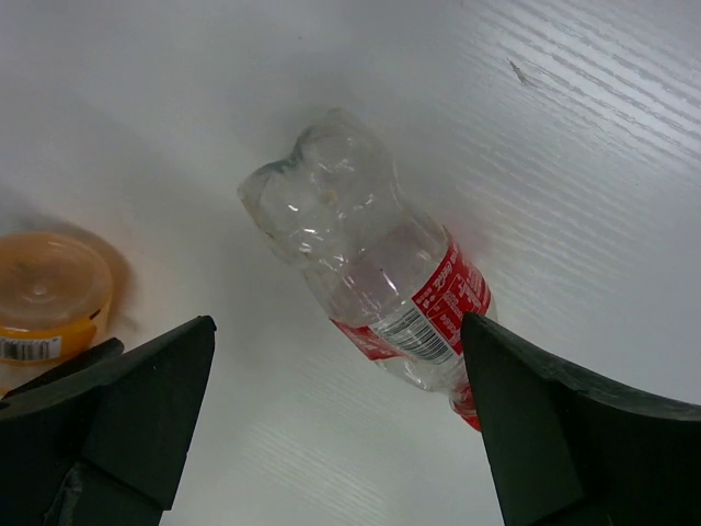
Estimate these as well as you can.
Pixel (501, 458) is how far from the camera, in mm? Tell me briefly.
Pixel (501, 458) is at a depth of 111 millimetres.

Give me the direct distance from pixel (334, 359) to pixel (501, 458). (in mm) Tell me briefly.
In the real scene, pixel (334, 359) and pixel (501, 458) are separated by 143 millimetres, point to point.

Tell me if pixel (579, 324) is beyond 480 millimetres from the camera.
No.

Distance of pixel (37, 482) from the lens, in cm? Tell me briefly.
In camera coordinates, pixel (37, 482) has a depth of 6.6 centimetres.

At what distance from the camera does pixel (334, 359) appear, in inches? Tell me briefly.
Pixel (334, 359) appears at a camera distance of 9.7 inches.

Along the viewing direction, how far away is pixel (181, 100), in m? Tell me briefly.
Pixel (181, 100) has a depth from the camera of 0.212 metres.

